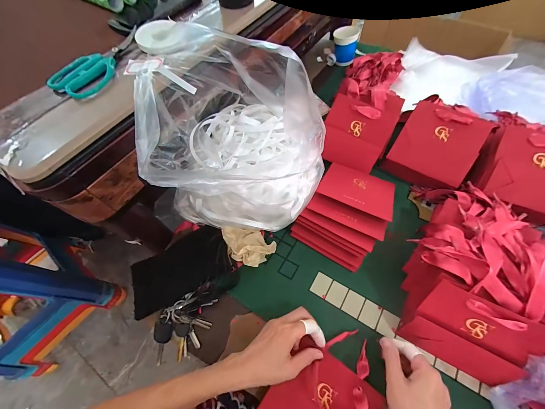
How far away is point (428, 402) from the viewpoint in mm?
278

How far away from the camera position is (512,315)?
0.953ft

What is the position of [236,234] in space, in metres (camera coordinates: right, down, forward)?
(-0.070, 0.058, 0.466)

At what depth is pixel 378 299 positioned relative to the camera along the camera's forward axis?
42.0 centimetres

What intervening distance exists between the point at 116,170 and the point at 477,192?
0.596m

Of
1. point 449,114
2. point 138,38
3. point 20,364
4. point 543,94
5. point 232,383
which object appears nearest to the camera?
point 232,383

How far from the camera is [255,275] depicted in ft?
1.490

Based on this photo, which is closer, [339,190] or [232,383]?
[232,383]

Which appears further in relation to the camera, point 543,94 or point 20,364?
point 20,364

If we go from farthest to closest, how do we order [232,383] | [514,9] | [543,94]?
1. [514,9]
2. [543,94]
3. [232,383]

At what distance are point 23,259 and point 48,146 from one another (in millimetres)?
894

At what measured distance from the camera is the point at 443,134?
1.548ft

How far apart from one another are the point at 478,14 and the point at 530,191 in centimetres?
188.2

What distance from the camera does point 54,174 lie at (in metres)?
0.283

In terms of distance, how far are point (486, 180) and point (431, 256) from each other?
21.1 cm

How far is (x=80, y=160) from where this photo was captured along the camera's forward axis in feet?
0.980

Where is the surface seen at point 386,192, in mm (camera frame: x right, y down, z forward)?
(225, -23, 470)

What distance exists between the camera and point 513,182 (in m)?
0.420

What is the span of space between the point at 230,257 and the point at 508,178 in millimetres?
517

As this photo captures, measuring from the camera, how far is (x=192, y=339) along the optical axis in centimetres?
41.4

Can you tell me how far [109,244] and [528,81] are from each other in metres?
1.361

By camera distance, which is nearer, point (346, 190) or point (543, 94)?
point (346, 190)

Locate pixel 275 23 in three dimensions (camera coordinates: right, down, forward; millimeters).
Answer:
(6, -349, 460)
